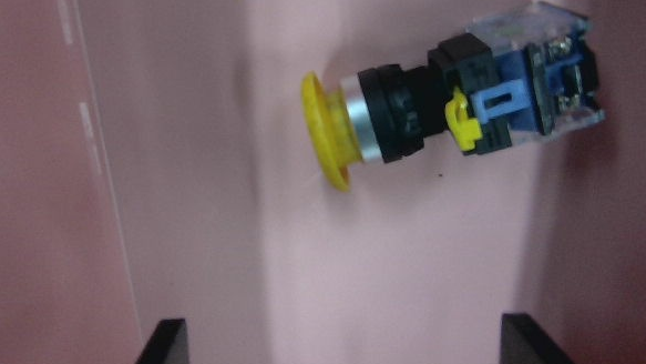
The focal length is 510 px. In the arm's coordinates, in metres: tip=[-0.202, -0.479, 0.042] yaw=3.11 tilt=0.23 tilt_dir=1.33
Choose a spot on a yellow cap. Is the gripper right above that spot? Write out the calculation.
Yellow cap: pixel (334, 135)
Going straight down, the gripper lands at: (338, 254)
Offset right in the image ≈ -0.002 m
Offset up in the image ≈ 0.061 m
Image right, in the arm's axes = (cos(yaw), sin(yaw)) = (cos(3.11), sin(3.11)) = (-1.000, 0.032)
Image up, in the arm's axes = (-sin(yaw), cos(yaw)) = (-0.032, -1.000)
Move = offset right × image right + offset up × image up = -0.002 × (-1.000, 0.032) + 0.061 × (-0.032, -1.000) = (0.000, -0.061) m
New position = tip + move = (-0.202, -0.479) + (0.000, -0.061) = (-0.202, -0.540) m
Length of the move = √(0.000² + (-0.061)²) = 0.061 m
Lined up (within 0.02 m)? 0.061 ≥ 0.02, so no
